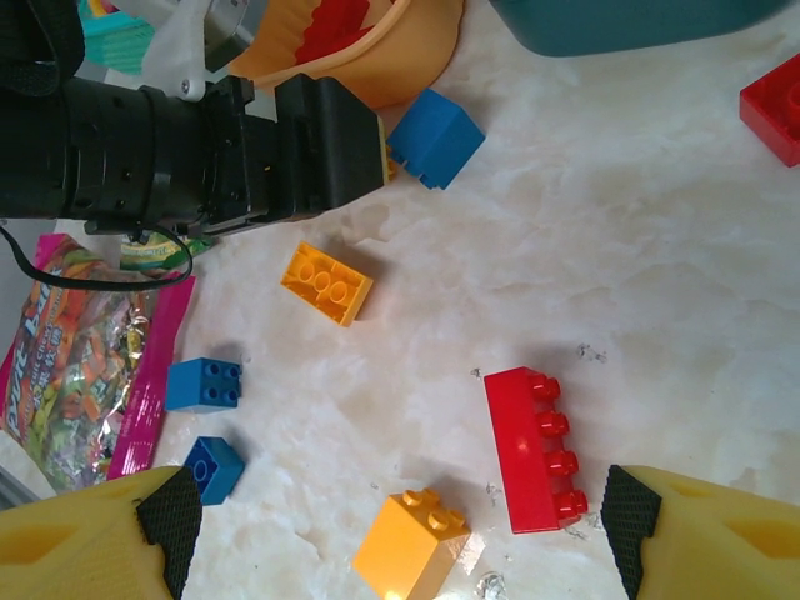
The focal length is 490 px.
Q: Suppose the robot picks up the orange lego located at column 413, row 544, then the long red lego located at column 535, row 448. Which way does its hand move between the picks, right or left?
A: right
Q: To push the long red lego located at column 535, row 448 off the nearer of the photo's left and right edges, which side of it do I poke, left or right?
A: left
